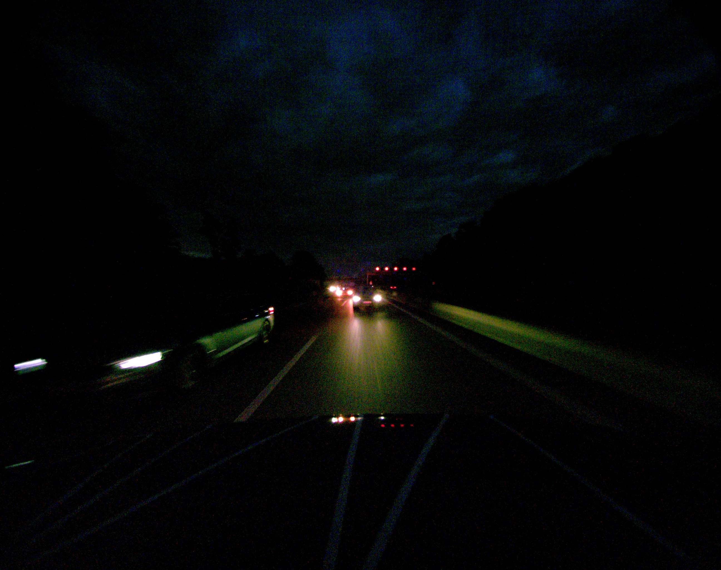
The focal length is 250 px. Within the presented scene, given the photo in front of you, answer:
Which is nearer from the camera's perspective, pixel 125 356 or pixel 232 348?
pixel 125 356

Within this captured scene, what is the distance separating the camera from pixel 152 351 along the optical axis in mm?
3538

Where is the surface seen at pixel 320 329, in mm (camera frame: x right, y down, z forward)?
(-1586, 1597, 9778)

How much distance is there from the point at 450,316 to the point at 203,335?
863 cm

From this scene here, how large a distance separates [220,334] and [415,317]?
932cm

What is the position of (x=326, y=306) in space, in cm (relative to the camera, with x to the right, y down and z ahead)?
(-276, 149, 1979)

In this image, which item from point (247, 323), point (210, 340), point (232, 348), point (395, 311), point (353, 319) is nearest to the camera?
point (210, 340)

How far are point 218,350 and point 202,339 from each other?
1.34 feet

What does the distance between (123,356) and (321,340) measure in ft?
16.1

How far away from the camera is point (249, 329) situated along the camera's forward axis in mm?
5750

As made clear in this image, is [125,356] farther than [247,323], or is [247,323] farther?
[247,323]

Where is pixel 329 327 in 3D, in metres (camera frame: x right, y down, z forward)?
(-1.29, 1.58, 10.21)

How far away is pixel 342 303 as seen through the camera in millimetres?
22606

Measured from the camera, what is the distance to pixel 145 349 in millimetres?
3599

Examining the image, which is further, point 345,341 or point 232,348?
point 345,341

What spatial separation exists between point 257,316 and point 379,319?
6.69 meters

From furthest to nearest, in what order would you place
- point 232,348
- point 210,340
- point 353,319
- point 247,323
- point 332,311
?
point 332,311, point 353,319, point 247,323, point 232,348, point 210,340

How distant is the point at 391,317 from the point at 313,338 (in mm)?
5370

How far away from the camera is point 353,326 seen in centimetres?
1020

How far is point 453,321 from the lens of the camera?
965 cm

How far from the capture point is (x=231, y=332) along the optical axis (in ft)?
16.4

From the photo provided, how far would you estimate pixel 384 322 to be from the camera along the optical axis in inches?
432

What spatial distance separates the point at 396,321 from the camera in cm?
1134
